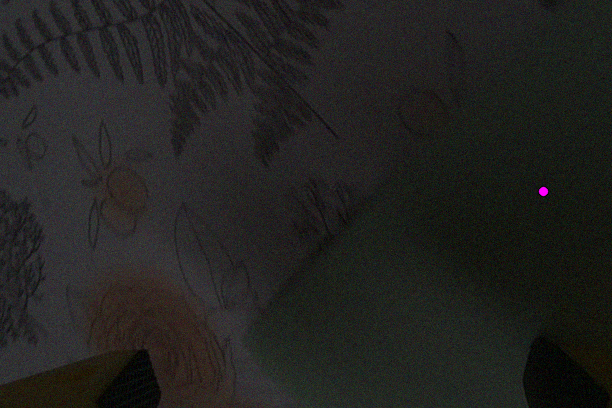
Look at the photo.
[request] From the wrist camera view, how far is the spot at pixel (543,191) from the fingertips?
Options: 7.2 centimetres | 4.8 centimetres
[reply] 4.8 centimetres
